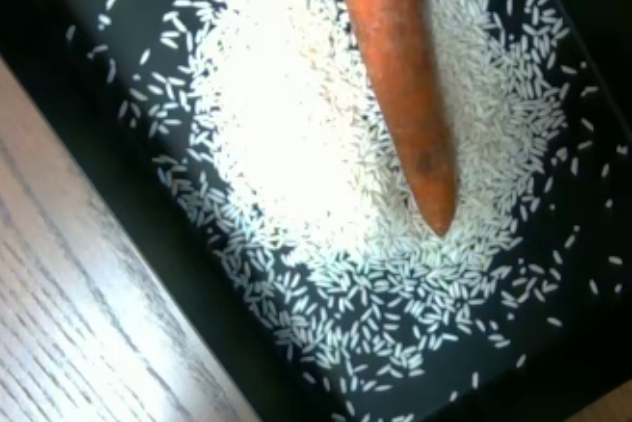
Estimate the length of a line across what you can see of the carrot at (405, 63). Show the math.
Physical span ≈ 2.3 cm
Opposite edges: (368, 72), (432, 58)
Span in pixels = √((432 - 368)² + (72 - 58)²) = 66 px
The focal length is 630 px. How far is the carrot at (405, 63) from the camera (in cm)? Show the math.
Distance from the camera = focal length · physical span / span in pixels = 630 · 2.3 / 66 = 22.0 cm
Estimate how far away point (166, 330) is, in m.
0.251
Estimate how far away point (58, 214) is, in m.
0.241
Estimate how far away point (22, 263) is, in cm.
24.3
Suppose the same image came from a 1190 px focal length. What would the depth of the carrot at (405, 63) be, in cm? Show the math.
Distance from the camera = focal length · physical span / span in pixels = 1190 · 2.3 / 66 = 41.5 cm
